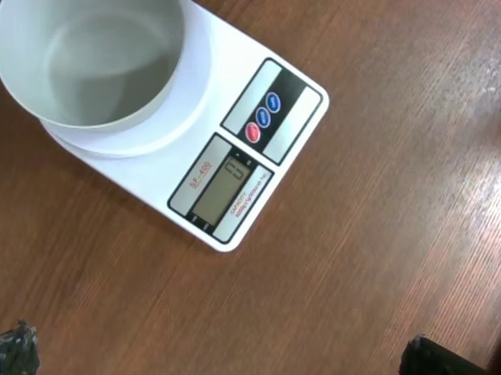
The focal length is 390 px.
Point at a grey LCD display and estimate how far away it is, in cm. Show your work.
Pixel: (233, 174)
Edges: (202, 219), (240, 163)
Apparent size = √((240 - 202)² + (219 - 163)²) = 68 px
True size ≈ 5.1 cm
Distance = focal length × true size / apparent size = 390 × 5.1 / 68 = 29.2 cm
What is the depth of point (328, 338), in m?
0.304
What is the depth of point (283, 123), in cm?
30.4
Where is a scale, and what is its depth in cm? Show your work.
Pixel: (202, 160)
Edges: (133, 195), (241, 32)
Apparent size = √((241 - 133)² + (195 - 32)²) = 196 px
True size ≈ 15.2 cm
Distance = focal length × true size / apparent size = 390 × 15.2 / 196 = 30.2 cm
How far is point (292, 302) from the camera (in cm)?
30.7
